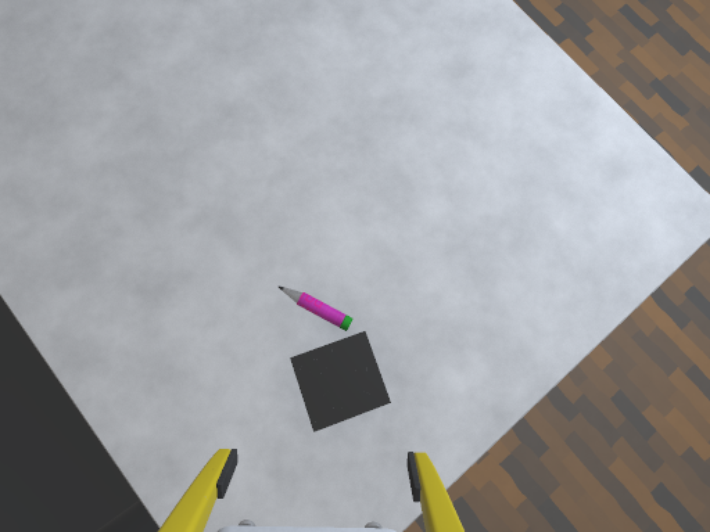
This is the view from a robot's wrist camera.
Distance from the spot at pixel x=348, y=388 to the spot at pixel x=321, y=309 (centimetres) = 9.2 centimeters
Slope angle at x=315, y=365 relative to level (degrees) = 0°
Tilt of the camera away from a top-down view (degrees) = 13°
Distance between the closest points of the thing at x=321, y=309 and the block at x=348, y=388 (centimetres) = 0.8 centimeters
